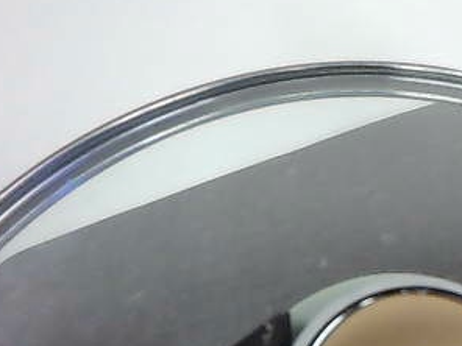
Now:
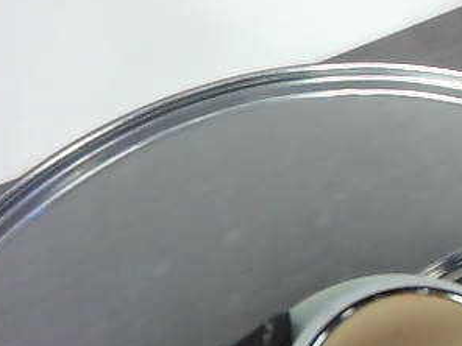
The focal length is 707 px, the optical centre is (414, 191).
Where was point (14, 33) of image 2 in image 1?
[211, 43]
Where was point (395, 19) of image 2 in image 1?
out of view
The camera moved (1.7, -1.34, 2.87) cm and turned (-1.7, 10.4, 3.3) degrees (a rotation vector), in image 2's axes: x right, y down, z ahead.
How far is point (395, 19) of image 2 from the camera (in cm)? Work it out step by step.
Match in image 1: out of view, so can't triangulate
Depth: about 82.6 cm
